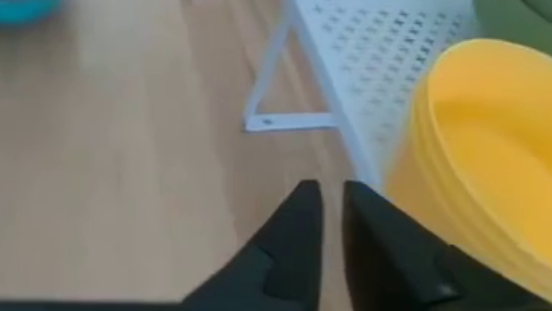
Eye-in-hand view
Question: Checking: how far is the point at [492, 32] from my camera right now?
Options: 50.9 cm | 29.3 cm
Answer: 29.3 cm

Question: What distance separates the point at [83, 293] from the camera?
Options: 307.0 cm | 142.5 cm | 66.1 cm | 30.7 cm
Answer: 30.7 cm

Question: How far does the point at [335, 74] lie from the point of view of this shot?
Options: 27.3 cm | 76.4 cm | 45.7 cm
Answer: 27.3 cm

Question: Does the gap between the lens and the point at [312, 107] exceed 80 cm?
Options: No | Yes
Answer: No

